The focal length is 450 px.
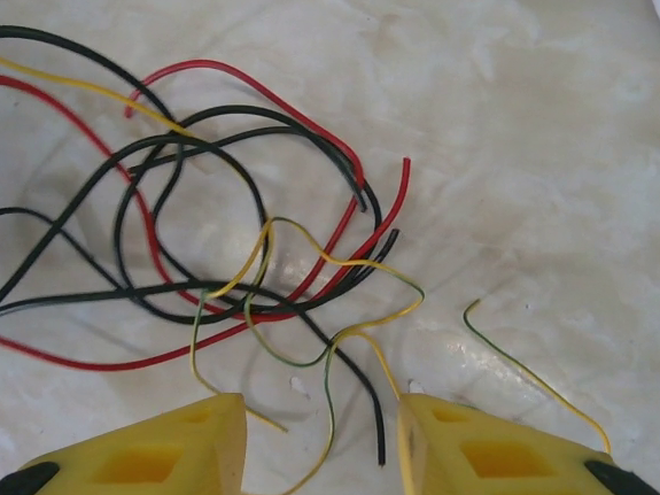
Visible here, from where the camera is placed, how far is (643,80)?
0.647 feet

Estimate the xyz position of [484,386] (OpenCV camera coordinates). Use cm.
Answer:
(6.6, 5.9, 19.3)

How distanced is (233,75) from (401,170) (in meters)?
0.091

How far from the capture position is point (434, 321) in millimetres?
197

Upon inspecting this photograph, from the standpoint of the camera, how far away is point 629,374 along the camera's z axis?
189mm

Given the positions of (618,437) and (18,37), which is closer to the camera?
(618,437)

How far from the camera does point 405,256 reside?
20.0 cm

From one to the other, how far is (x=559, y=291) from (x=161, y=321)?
17.6 centimetres

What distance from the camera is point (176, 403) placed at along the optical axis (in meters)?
0.202

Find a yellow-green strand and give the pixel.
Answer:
(394, 316)

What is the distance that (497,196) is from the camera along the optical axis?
0.651 ft

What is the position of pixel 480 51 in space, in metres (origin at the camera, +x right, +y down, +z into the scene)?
(0.068, -0.089, 0.204)

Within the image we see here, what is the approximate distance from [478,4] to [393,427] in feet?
0.633

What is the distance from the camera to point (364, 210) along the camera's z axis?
0.661 ft

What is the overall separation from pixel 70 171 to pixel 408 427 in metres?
0.204

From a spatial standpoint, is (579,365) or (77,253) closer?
(579,365)

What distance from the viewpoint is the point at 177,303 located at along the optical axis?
20.6 cm
